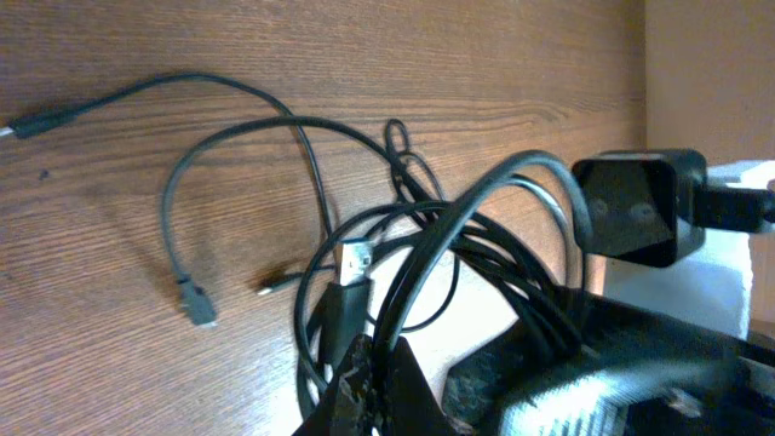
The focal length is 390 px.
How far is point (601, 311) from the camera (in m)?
0.147
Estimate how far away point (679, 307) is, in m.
0.153
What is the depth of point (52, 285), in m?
0.169
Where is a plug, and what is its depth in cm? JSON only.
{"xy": [197, 307], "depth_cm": 20.9}
